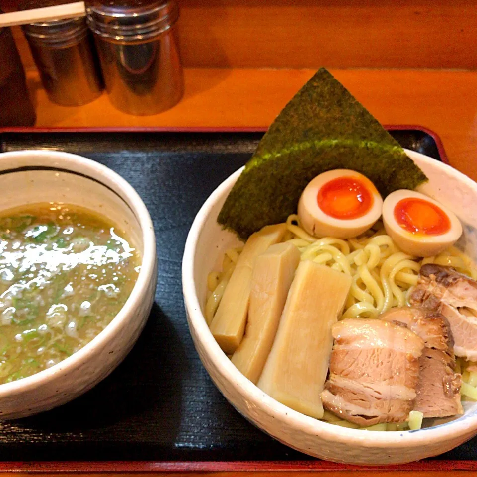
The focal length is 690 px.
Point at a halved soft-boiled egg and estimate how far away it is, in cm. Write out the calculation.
Pixel: (339, 204)
Opposite edges: (298, 212), (380, 197)
Size in the image = √((380 − 298)² + (212 − 197)²) = 83 px
True size ≈ 5.0 cm
Distance = focal length × true size ÷ size in the image = 690 × 5.0 ÷ 83 = 41.6 cm
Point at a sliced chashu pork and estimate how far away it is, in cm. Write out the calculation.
Pixel: (372, 371)
Opposite edges: (363, 425), (381, 320)
Size in the image = √((381 − 363)² + (425 − 320)²) = 107 px
True size ≈ 5.3 cm
Distance = focal length × true size ÷ size in the image = 690 × 5.3 ÷ 107 = 34.2 cm
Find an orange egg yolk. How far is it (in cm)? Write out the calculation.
Pixel: (421, 217)
Opposite edges: (394, 207), (450, 226)
Size in the image = √((450 − 394)² + (226 − 207)²) = 59 px
True size ≈ 3.5 cm
Distance = focal length × true size ÷ size in the image = 690 × 3.5 ÷ 59 = 40.9 cm
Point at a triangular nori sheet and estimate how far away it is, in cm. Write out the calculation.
Pixel: (314, 153)
Opposite edges: (217, 218), (378, 123)
Size in the image = √((378 − 217)² + (218 − 123)²) = 187 px
True size ≈ 11.0 cm
Distance = focal length × true size ÷ size in the image = 690 × 11.0 ÷ 187 = 40.6 cm
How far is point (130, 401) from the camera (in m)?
0.376
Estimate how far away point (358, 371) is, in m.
0.349
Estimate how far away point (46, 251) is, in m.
0.398
